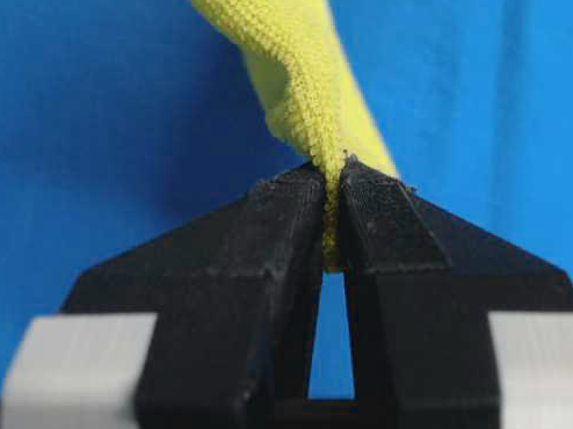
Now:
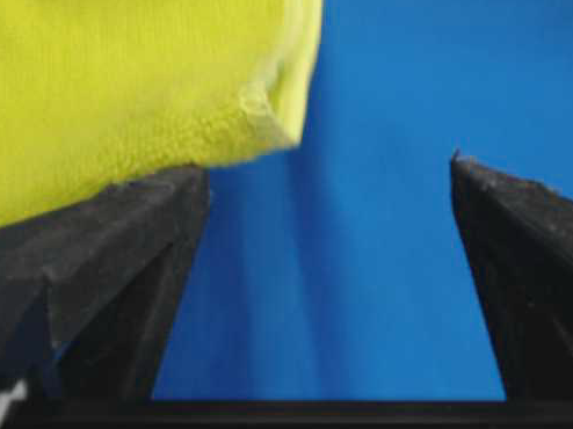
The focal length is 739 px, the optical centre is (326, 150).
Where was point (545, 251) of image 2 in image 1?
on the gripper
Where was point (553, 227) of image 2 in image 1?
on the gripper
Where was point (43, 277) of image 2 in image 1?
on the gripper
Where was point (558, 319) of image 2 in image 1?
on the gripper
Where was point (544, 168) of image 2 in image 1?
out of view
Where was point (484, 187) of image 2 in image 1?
on the gripper
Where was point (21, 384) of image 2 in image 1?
on the gripper
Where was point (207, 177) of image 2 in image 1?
on the gripper
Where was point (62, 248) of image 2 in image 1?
on the gripper
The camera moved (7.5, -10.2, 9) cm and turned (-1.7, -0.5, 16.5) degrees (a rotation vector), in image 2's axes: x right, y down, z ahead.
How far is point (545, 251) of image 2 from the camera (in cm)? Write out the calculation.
Same point in image 1: it moves with the camera, so can't triangulate
Depth: about 10.8 cm
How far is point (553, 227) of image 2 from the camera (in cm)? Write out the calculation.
Same point in image 1: it moves with the camera, so can't triangulate
Depth: about 11.3 cm
